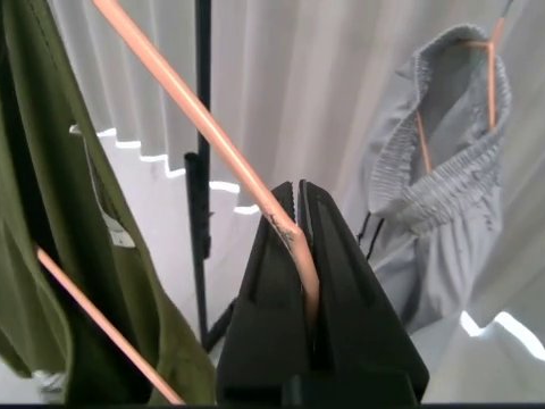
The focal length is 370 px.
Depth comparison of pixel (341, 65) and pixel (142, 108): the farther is pixel (142, 108).
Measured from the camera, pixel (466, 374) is 1.2 metres away.
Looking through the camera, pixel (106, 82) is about 1.5 metres away.
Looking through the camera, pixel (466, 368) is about 1.2 metres away.
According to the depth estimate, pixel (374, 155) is 0.5 metres from the camera.
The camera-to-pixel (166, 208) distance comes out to 1.5 metres.
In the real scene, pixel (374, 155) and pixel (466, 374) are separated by 1.0 metres, point to point.
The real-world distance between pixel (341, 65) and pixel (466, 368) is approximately 1.1 metres.
